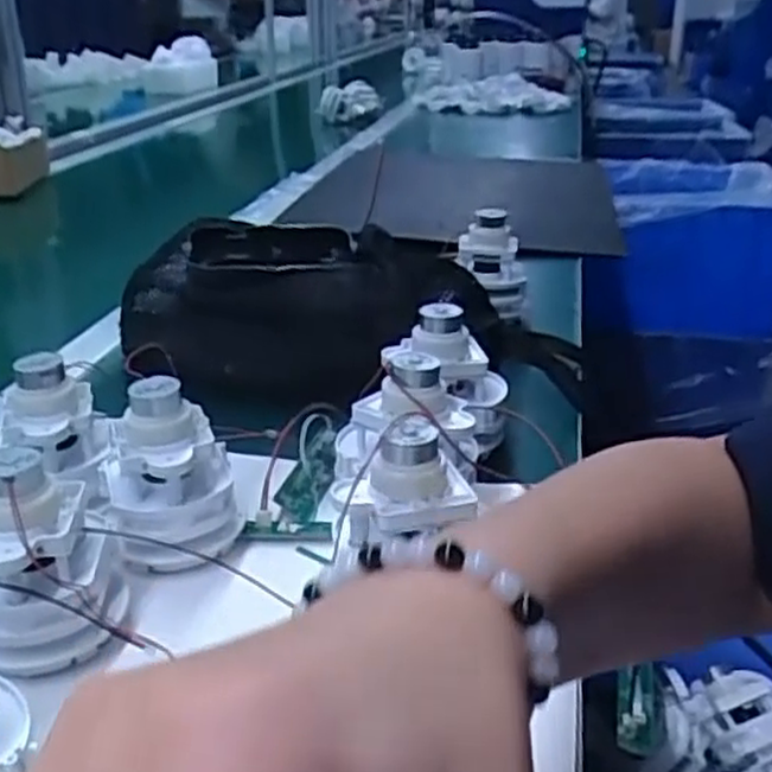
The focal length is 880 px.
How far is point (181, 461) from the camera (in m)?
0.390
